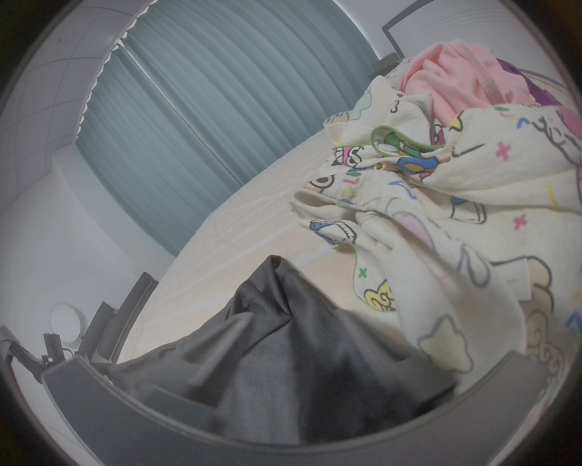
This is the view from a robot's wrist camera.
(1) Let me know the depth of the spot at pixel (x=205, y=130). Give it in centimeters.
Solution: about 118.2 cm
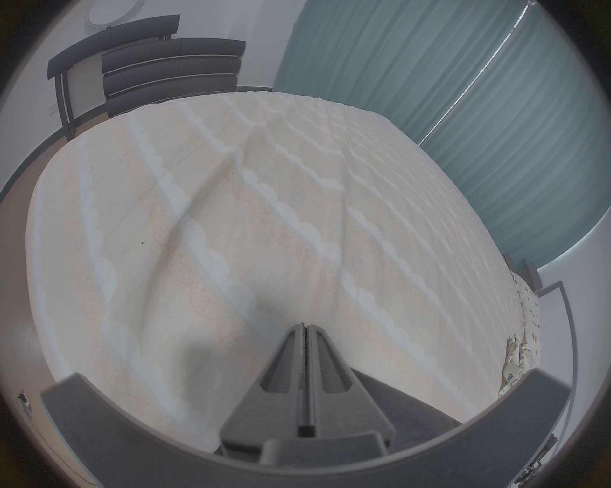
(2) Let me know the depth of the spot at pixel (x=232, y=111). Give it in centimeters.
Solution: about 21.3 cm
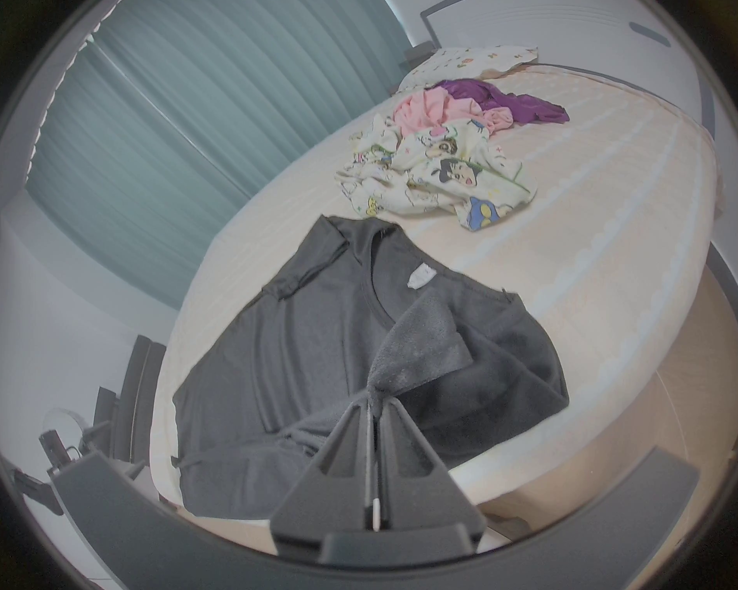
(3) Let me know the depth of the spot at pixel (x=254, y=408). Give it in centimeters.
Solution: about 21.1 cm
